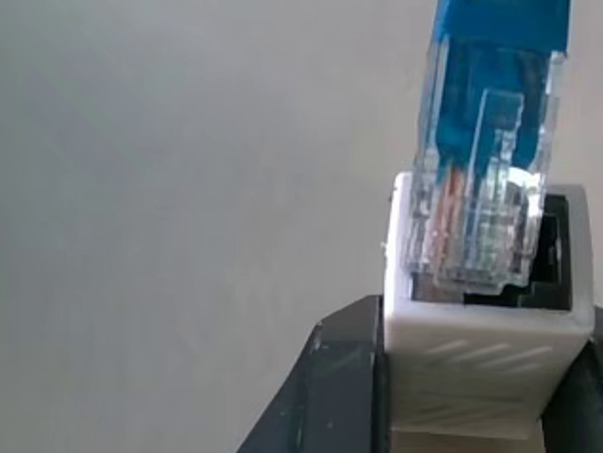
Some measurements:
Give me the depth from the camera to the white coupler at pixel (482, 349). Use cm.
7.6 cm

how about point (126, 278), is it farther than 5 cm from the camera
Yes

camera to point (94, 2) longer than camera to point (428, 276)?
Yes

